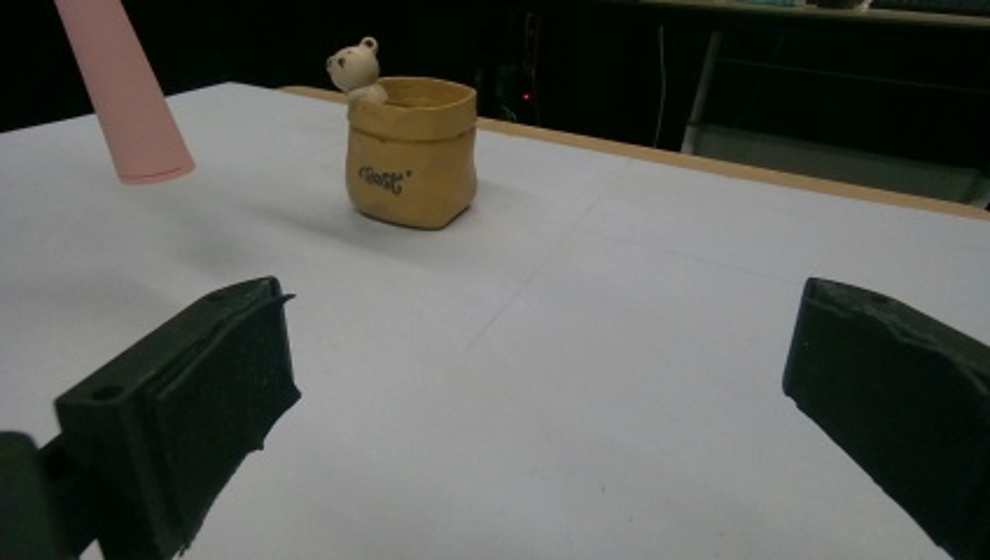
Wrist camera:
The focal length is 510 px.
Q1. Checking: how far is the tan pot at (x=409, y=138) from my camera right now? [m] Answer in JSON.
A1. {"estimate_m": 0.29}

Q2. Checking: how far is the pink handle at (x=145, y=145) from my camera right now? [m] Answer in JSON.
A2. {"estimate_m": 0.22}

Q3. distance from the pink handle at (x=145, y=145) to the tan pot at (x=409, y=138)? [m] Answer in JSON.
A3. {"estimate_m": 0.13}

Q4. For my lab report, what is the width of the tan pot at (x=409, y=138)? [m] Answer in JSON.
A4. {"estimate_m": 0.08}

